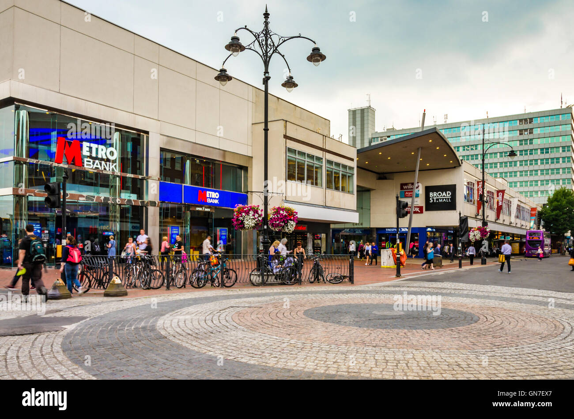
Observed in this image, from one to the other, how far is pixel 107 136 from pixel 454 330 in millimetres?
21758

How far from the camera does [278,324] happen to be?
792cm

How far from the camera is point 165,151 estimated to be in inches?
1086

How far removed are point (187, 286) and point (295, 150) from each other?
19.7 meters

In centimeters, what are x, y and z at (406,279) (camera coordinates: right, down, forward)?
(539, 316, 1969)

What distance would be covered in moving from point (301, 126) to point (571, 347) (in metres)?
29.6

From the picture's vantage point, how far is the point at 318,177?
118ft

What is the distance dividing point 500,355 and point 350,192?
114ft

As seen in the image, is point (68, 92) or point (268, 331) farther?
point (68, 92)

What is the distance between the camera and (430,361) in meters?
5.46

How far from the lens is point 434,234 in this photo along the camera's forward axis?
166ft

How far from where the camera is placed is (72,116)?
72.8ft

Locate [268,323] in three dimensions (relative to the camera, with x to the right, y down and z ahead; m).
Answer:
(-0.34, 2.10, 8.00)

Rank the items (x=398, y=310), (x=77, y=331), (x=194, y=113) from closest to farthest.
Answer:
(x=77, y=331)
(x=398, y=310)
(x=194, y=113)

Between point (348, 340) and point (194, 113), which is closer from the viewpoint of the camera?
point (348, 340)

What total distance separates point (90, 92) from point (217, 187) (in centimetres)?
1070

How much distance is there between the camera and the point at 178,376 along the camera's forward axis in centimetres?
472

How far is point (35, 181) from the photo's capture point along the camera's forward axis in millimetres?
20750

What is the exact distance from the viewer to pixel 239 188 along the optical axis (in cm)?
3306

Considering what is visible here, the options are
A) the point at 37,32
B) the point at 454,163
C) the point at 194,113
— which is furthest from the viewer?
the point at 454,163

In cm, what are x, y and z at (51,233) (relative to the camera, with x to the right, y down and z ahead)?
(-1140, 117, 2116)
